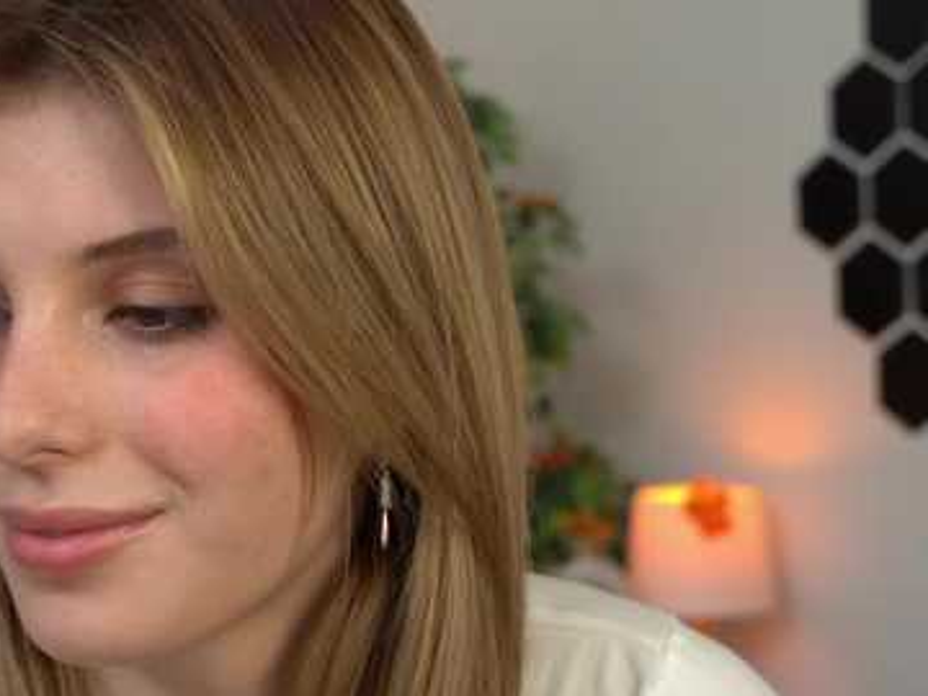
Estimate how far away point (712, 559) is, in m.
3.312
